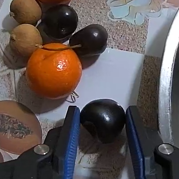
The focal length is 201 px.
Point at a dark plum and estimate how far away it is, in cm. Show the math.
Position in the image: (103, 123)
Opposite edges: (87, 103), (120, 133)
Size in the image = sqrt((120 - 87)^2 + (133 - 103)^2) = 45 px
True size ≈ 2.8 cm
Distance = focal length * true size / size in the image = 201 * 2.8 / 45 = 12.5 cm
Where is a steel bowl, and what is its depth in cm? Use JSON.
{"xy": [170, 44], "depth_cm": 11.7}
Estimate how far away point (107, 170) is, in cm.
12.6
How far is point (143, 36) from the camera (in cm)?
15.4
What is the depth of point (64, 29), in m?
0.14
